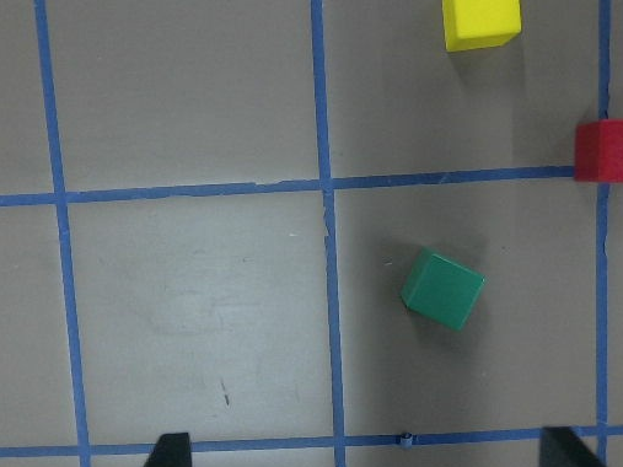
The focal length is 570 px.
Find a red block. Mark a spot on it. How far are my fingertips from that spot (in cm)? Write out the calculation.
Where the fingertips would meet: at (360, 442), depth ≈ 16.0 cm
Red block: at (617, 150), depth ≈ 44.4 cm
Ahead = object depth − fingertip depth = 44.4 − 16.0 = 28.4 cm
Right of the fingertips ≈ 22.2 cm
Down from the fingertips ≈ -12.6 cm
Straight-line distance = √(ahead² + right² + down²) = √(28.4² + 22.2² + (-12.6)²) = 38.2 cm
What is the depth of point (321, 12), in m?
0.486
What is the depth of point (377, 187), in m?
0.501
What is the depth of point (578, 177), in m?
0.487
